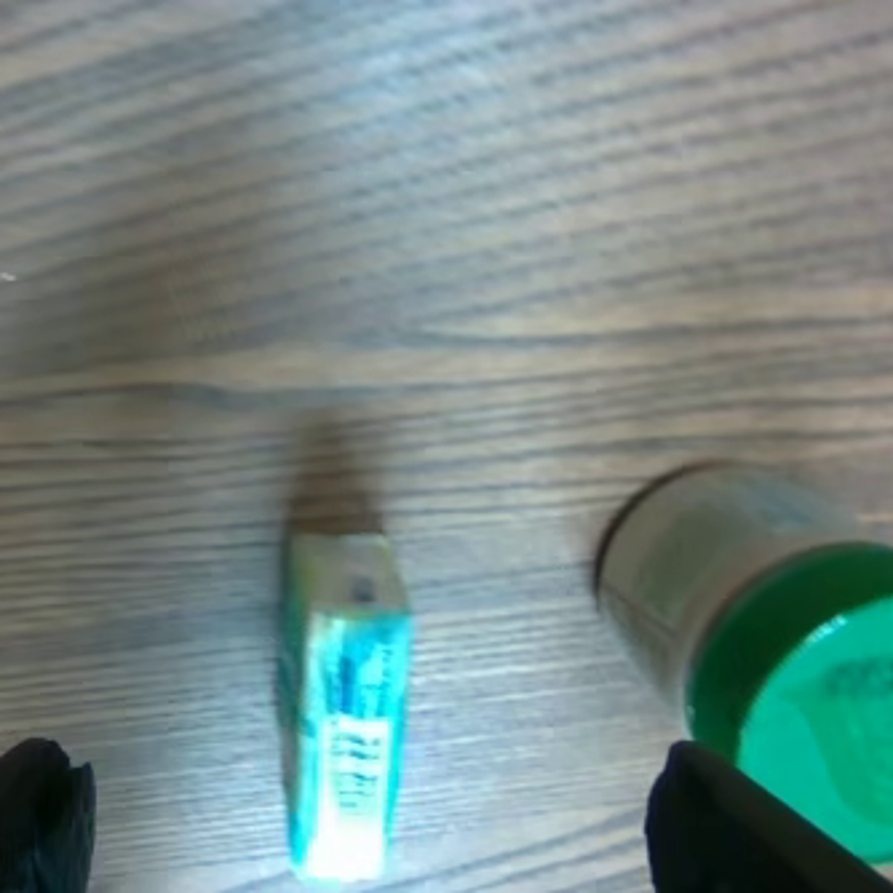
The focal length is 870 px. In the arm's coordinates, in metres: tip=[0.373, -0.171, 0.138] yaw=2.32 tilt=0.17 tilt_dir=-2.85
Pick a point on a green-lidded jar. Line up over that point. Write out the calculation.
Green-lidded jar: pixel (848, 672)
Going straight down, the gripper lands at: (297, 444)
Offset right in the picture ~ 0.107 m
Offset up in the picture ~ -0.024 m
Picture right, in the arm's axes = (cos(yaw), sin(yaw)) = (cos(2.32), sin(2.32)) = (-0.681, 0.732)
Picture up, in the arm's axes = (-sin(yaw), cos(yaw)) = (-0.732, -0.681)
Move = offset right * picture right + offset up * picture up = 0.107 * (-0.681, 0.732) + (-0.024) * (-0.732, -0.681) = (-0.055, 0.095) m
New position = tip + move = (0.373, -0.171) + (-0.055, 0.095) = (0.318, -0.076) m
Distance to move = sqrt((-0.055)**2 + 0.095**2) = 0.110 m
Already lined up (within 0.02 m)? 0.110 >= 0.02, so no
